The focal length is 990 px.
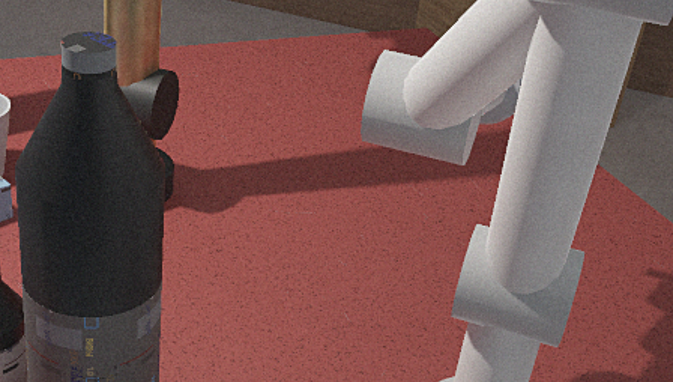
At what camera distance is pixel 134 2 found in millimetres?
873

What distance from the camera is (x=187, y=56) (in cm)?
129.7

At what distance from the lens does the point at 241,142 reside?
43.79 inches

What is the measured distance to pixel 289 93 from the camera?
4.046 feet

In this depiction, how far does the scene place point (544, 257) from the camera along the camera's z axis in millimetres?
615

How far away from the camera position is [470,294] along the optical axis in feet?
2.13

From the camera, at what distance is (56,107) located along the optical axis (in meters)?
0.54

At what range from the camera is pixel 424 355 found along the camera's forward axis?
831 millimetres

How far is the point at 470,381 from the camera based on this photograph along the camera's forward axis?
69.4 centimetres
